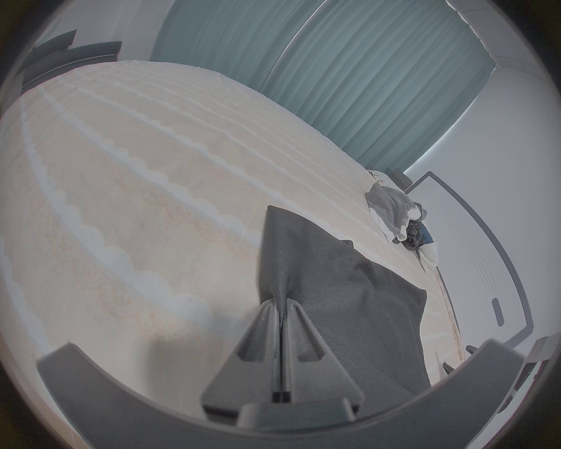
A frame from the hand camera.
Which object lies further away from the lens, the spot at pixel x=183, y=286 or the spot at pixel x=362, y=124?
the spot at pixel x=362, y=124
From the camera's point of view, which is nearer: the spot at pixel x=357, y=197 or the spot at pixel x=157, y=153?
the spot at pixel x=157, y=153
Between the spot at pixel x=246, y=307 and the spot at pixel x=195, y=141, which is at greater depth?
the spot at pixel x=195, y=141
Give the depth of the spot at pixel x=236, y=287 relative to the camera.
0.102 m
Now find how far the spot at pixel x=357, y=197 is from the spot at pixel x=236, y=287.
0.431 m
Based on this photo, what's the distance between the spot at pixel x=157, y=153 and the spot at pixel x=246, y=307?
0.174 m
